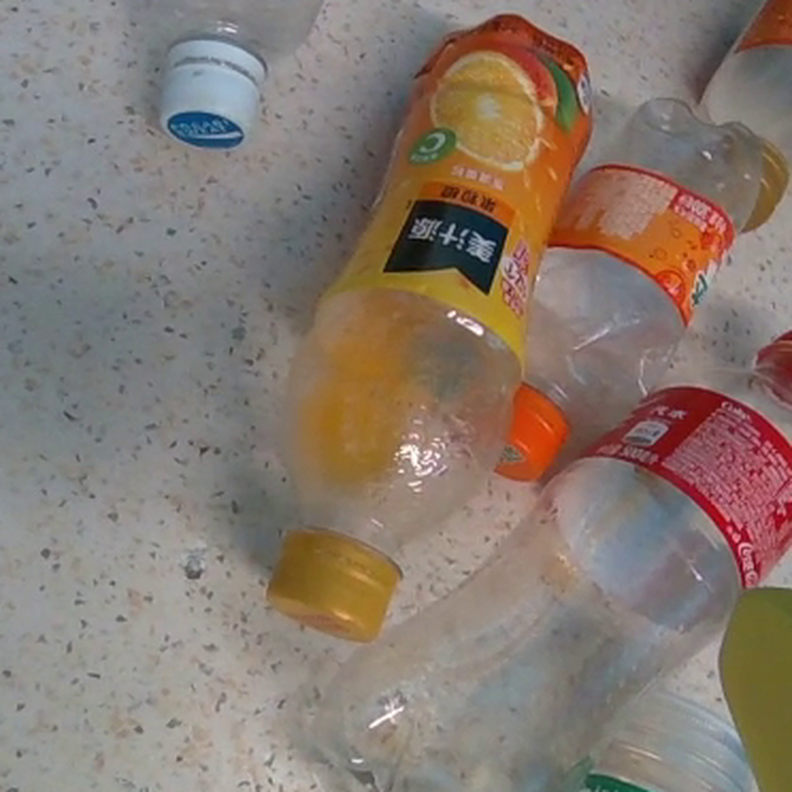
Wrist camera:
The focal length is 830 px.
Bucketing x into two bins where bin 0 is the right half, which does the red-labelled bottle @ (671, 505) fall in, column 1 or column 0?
column 0
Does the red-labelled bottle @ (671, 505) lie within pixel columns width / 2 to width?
yes
